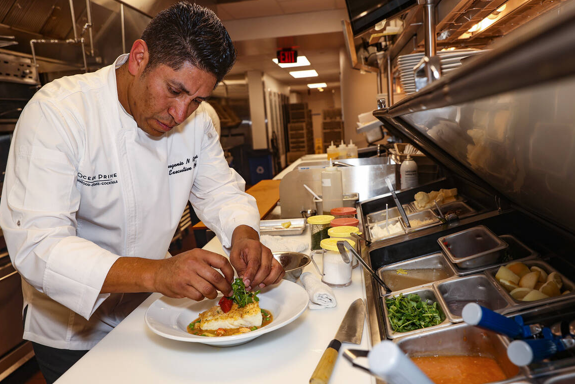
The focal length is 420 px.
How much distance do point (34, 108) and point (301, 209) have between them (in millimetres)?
1680

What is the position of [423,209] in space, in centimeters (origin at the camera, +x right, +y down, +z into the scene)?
(69, 9, 215)

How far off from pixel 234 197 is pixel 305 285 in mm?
621

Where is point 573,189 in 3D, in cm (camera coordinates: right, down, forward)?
(52, 0, 76)

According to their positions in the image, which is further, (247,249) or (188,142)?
(188,142)

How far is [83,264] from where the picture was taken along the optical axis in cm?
114

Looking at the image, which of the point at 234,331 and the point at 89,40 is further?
the point at 89,40

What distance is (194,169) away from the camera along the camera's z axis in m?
1.82

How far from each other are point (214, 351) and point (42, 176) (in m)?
0.69

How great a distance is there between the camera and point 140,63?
1351 millimetres

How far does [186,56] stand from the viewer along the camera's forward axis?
1272mm

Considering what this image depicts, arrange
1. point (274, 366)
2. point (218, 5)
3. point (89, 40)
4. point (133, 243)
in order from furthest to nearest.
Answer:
point (218, 5) → point (89, 40) → point (133, 243) → point (274, 366)

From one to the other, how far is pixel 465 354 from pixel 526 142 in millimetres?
530

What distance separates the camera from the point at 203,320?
45.7 inches

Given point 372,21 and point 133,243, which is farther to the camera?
point 372,21

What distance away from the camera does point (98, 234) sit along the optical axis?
5.09ft

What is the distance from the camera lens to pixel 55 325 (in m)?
1.52

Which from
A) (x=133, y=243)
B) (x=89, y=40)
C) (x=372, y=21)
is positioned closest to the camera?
(x=133, y=243)

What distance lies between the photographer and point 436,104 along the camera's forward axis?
27.7 inches

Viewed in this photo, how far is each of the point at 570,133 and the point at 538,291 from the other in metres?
0.56

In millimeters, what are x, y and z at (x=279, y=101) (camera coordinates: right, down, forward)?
(-249, -3008, 14162)

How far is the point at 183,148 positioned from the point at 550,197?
1.29 m

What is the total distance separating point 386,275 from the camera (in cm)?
155
